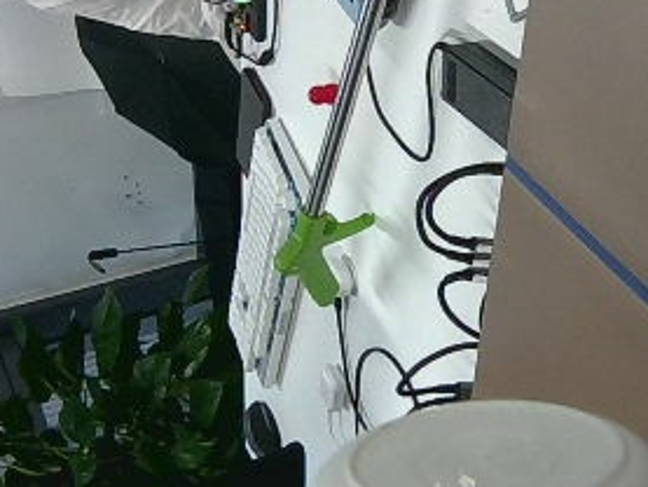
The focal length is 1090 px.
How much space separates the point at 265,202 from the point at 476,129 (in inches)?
19.23

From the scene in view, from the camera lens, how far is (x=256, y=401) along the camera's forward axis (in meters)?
1.661

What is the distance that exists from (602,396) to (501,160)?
9.52 inches

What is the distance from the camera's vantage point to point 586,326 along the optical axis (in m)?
0.657

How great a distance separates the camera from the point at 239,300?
1.537 meters

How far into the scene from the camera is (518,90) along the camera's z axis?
65.8 centimetres

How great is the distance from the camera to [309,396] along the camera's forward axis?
1433mm

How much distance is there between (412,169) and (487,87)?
0.701 ft

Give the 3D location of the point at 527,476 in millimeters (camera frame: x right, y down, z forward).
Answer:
(28, 32, 148)

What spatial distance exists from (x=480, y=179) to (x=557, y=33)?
25.9 centimetres

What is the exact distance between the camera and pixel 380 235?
1.096 metres

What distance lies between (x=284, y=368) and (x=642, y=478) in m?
1.369

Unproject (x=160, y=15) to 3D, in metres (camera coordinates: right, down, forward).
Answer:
(-0.232, -0.325, 1.558)

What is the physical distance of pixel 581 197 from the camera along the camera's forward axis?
0.625 meters

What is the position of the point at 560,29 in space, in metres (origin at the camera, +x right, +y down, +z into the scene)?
(0.133, -0.121, 0.600)

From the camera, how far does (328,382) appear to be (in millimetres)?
1332

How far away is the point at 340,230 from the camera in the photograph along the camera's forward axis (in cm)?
106.3
